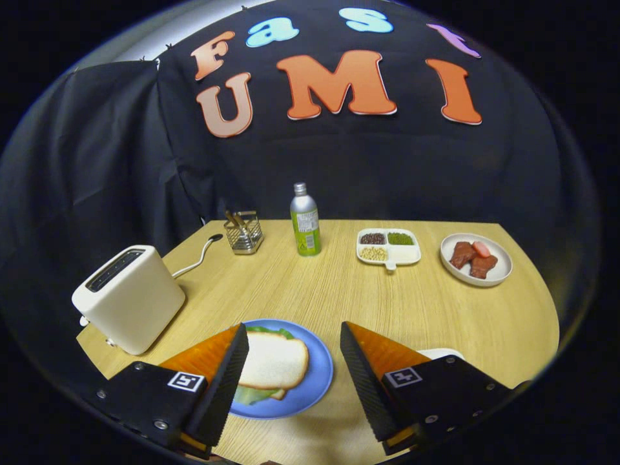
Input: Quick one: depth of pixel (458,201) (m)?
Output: 0.599
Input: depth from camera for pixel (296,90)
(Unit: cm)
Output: 58.2
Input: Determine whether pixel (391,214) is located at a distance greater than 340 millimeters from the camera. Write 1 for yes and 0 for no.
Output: 1
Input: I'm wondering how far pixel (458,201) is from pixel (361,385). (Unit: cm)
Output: 74.9
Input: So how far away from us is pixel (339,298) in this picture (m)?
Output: 0.386
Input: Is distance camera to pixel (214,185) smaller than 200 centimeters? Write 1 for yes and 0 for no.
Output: 1
